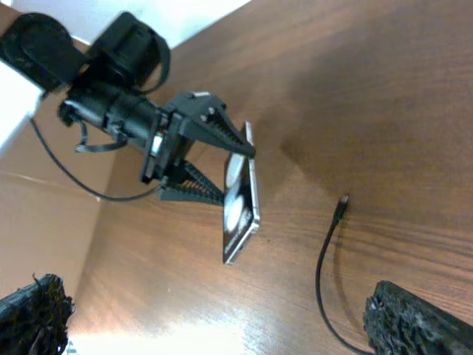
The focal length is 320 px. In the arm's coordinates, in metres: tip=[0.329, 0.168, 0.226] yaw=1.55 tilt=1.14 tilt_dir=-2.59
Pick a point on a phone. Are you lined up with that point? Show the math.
Phone: at (241, 216)
Where the gripper would land if it went straight down: (467, 313)
Gap right in the image ≈ -0.128 m
Gap up in the image ≈ 0.084 m
Image right, in the arm's axes = (cos(yaw), sin(yaw)) = (cos(1.55), sin(1.55)) = (0.021, 1.000)
Image up, in the arm's axes = (-sin(yaw), cos(yaw)) = (-1.000, 0.021)
Move = gap right × image right + gap up × image up = -0.128 × (0.021, 1.000) + 0.084 × (-1.000, 0.021) = (-0.087, -0.126) m
New position = tip + move = (0.329, 0.168) + (-0.087, -0.126) = (0.242, 0.042) m
Length of the move = √((-0.087)² + (-0.126)²) = 0.153 m
Lined up (within 0.02 m)? 0.153 ≥ 0.02, so no
